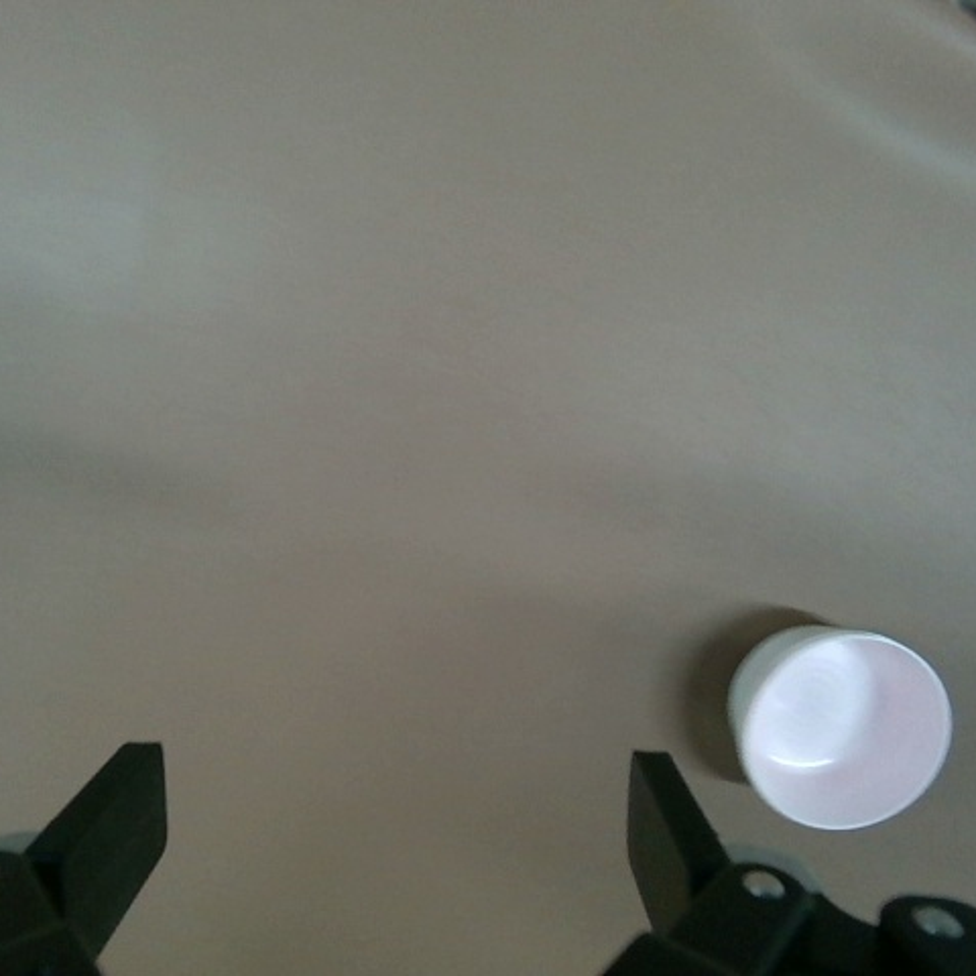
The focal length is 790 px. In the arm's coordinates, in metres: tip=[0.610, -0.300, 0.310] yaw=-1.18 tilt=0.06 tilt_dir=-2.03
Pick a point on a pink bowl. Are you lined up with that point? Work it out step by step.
Pink bowl: pixel (842, 726)
Going straight down, the gripper lands at: (411, 535)
Error right in the image ≈ 0.257 m
Error up in the image ≈ -0.120 m
Image right, in the arm's axes = (cos(yaw), sin(yaw)) = (cos(-1.18), sin(-1.18)) = (0.381, -0.925)
Image up, in the arm's axes = (-sin(yaw), cos(yaw)) = (0.925, 0.381)
Move = error right × image right + error up × image up = 0.257 × (0.381, -0.925) + (-0.120) × (0.925, 0.381) = (-0.013, -0.283) m
Goal = tip + move = (0.610, -0.300) + (-0.013, -0.283) = (0.597, -0.583) m
Distance to move = √((-0.013)² + (-0.283)²) = 0.283 m
Lined up (within 0.02 m)? 0.283 ≥ 0.02, so no
